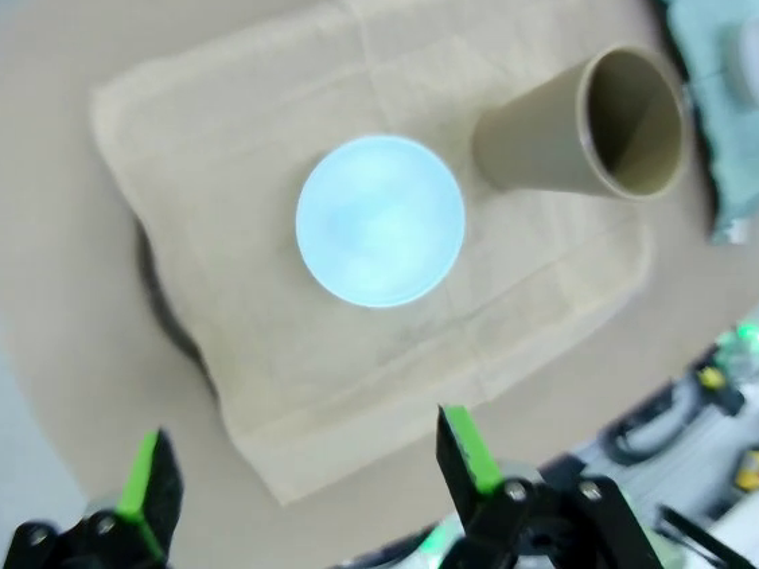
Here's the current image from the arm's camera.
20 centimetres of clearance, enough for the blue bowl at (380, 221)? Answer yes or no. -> yes
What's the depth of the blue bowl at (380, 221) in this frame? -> 33.0 centimetres or so.
